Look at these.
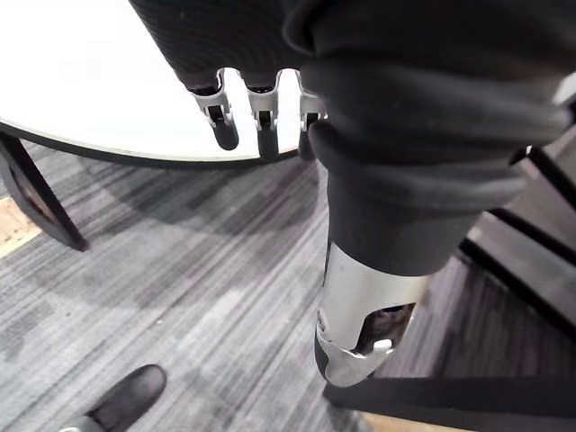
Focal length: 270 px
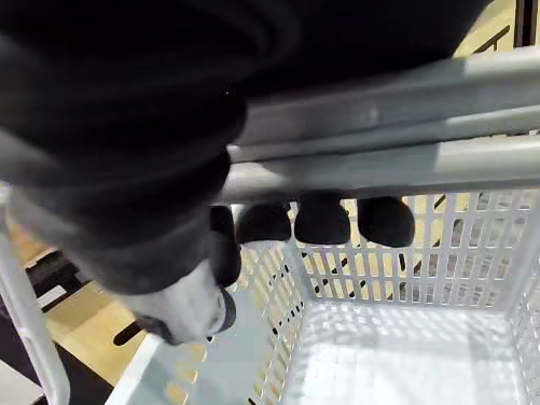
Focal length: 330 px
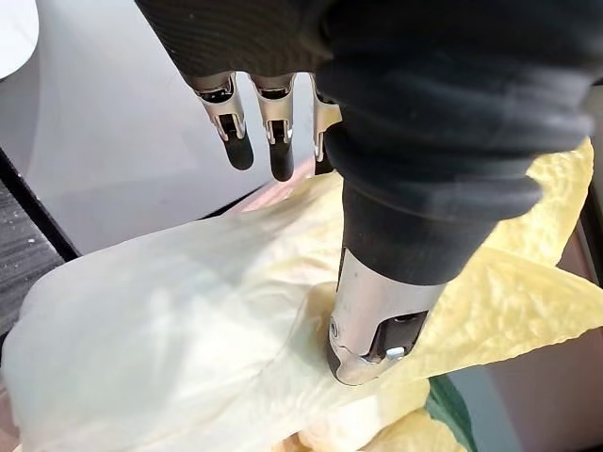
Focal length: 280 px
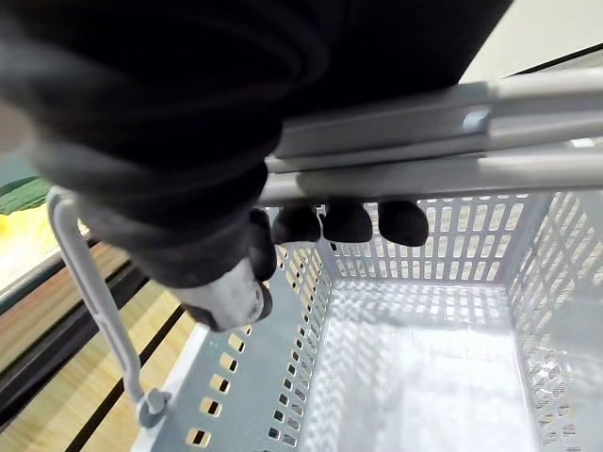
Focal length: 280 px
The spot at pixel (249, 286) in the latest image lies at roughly 84 millimetres from the camera.
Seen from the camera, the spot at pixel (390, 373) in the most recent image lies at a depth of 326 millimetres.
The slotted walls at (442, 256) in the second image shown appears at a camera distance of 308 millimetres.
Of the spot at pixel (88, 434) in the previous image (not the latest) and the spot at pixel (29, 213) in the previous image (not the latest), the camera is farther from the spot at pixel (29, 213) in the previous image (not the latest).
